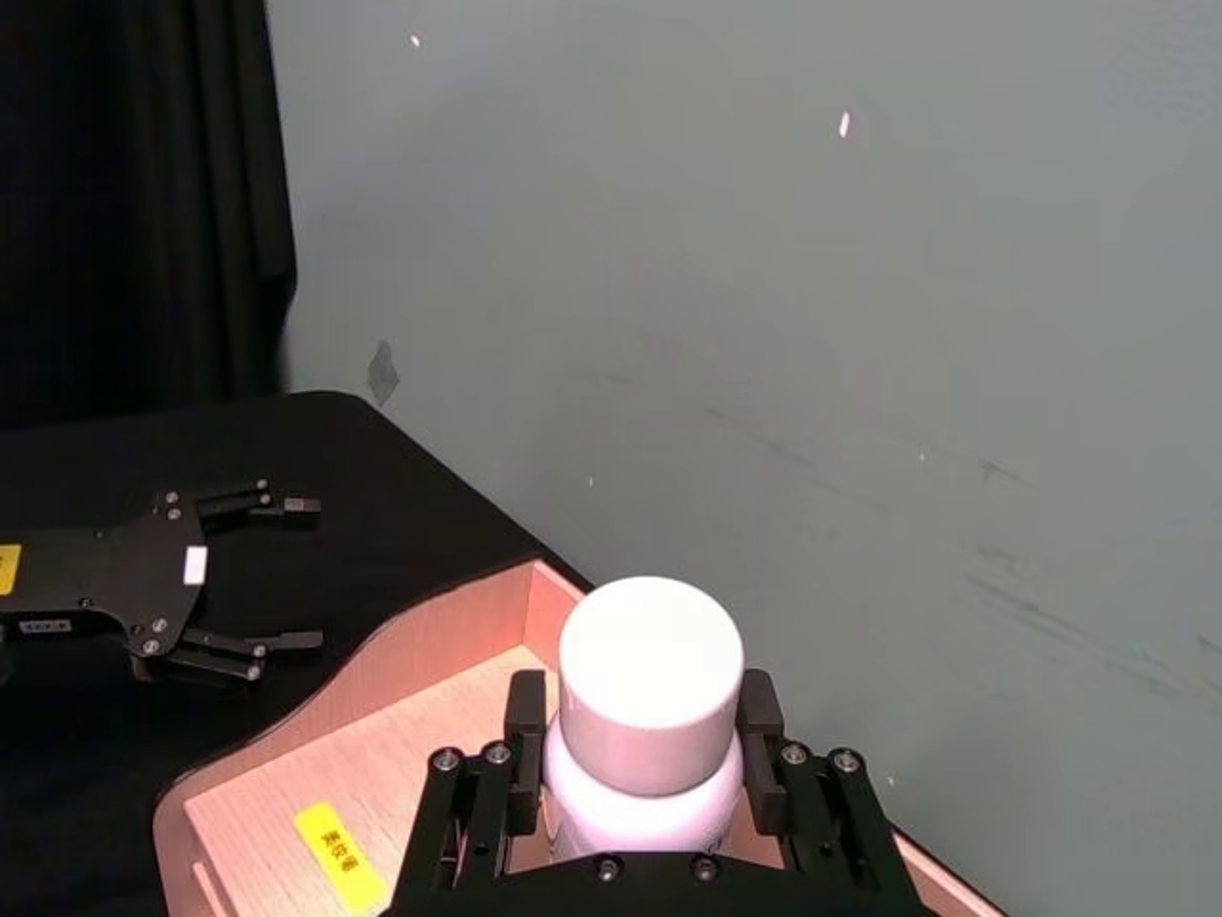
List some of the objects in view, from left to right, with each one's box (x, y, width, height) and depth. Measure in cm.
black curtain: [0, 0, 296, 428], 87.1 cm
light wooden tray: [155, 564, 844, 353], 37.1 cm

